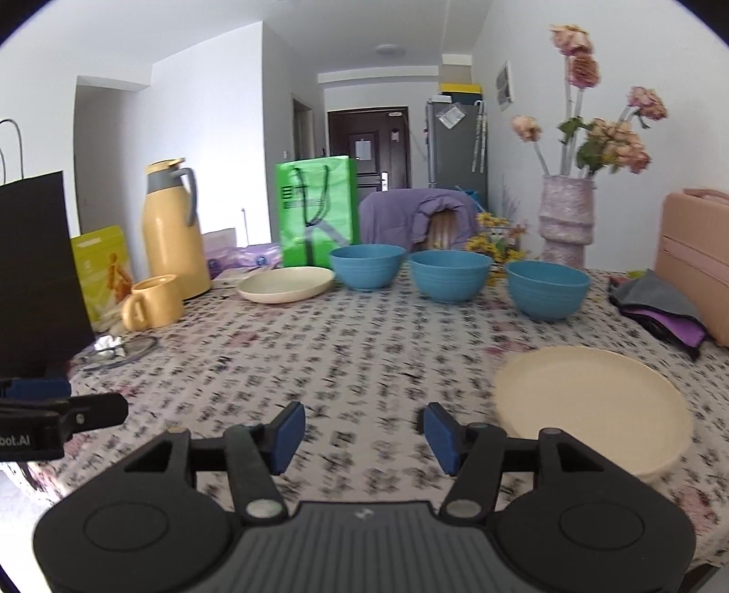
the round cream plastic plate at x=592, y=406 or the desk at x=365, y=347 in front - The round cream plastic plate
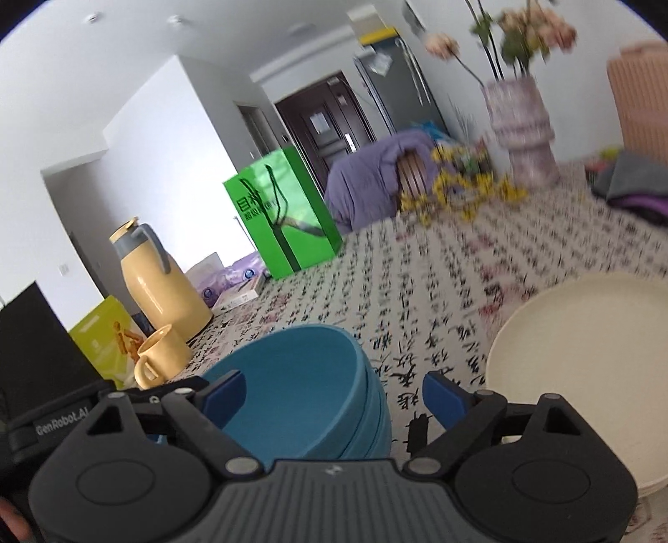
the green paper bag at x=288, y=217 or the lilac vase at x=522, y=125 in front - The lilac vase
